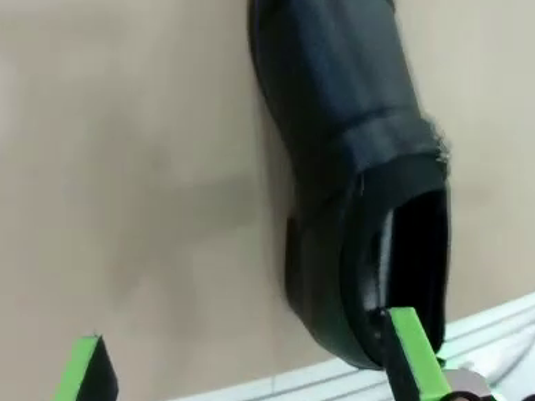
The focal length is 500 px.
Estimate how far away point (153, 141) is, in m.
0.254
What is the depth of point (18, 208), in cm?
23.5
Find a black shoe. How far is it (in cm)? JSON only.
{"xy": [367, 243], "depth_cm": 21.2}
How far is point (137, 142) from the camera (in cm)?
25.1
